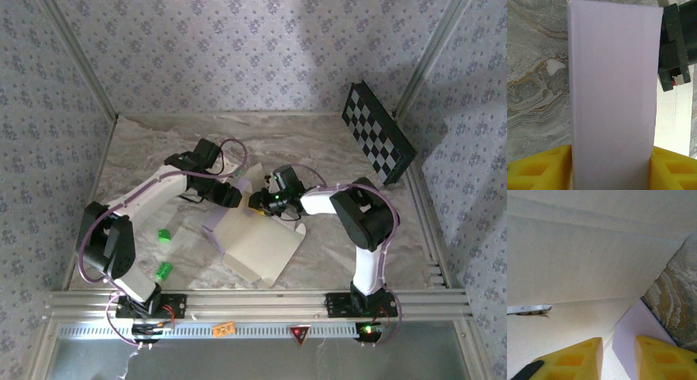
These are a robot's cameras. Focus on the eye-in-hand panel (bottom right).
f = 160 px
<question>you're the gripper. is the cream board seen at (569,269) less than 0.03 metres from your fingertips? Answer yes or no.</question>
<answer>no</answer>
